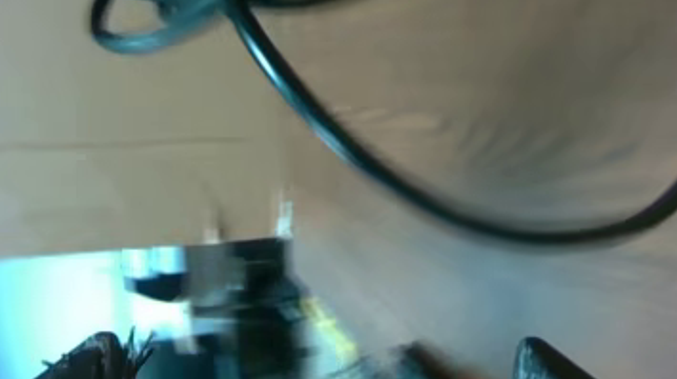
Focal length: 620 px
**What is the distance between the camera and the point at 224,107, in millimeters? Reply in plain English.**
The distance from the camera to the point at 224,107 is 871 millimetres.

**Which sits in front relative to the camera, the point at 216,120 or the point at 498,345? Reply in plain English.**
Between the point at 216,120 and the point at 498,345, the lens is nearest to the point at 498,345.

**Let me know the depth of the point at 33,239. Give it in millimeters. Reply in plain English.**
The distance from the camera to the point at 33,239 is 816 millimetres.

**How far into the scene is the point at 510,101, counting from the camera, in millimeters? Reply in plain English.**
The point at 510,101 is at a depth of 389 millimetres.

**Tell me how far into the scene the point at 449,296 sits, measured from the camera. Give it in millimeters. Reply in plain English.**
Looking through the camera, the point at 449,296 is about 489 millimetres away.

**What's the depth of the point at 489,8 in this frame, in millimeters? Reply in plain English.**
The estimated depth of the point at 489,8 from the camera is 400 millimetres.

